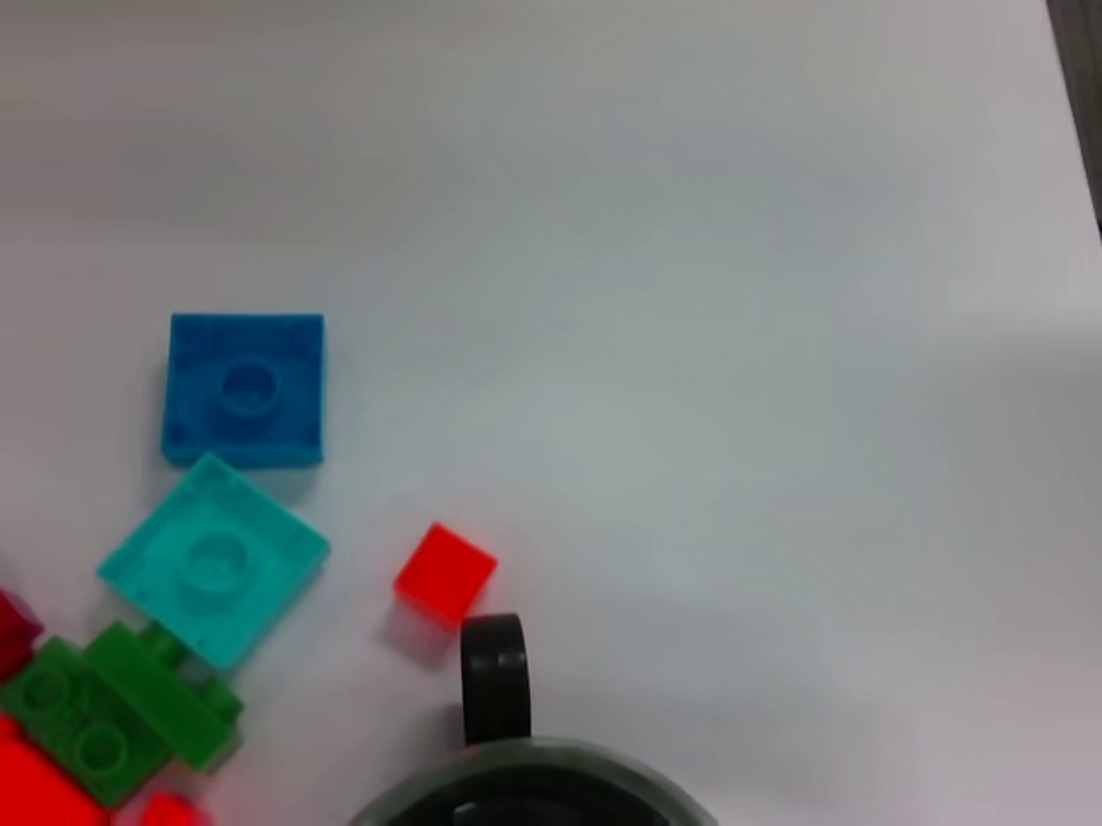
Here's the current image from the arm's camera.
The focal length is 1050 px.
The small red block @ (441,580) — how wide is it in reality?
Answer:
1.5 cm
